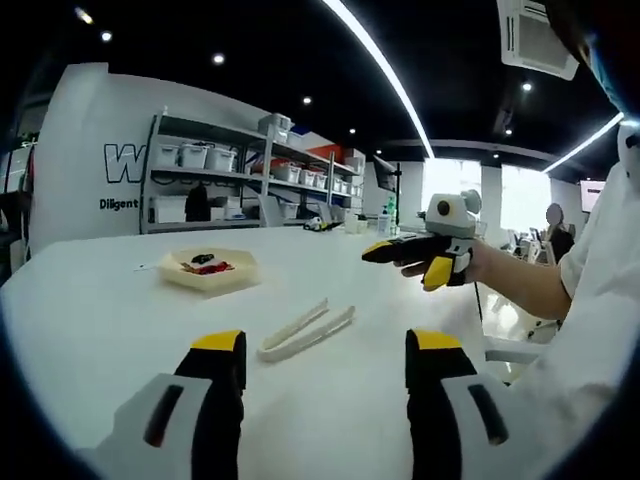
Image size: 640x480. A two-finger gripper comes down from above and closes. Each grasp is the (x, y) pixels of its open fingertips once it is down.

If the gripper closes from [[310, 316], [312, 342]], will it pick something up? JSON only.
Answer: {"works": false, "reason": "finger_hits_object"}

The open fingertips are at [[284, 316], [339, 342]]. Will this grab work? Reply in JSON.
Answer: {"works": true}

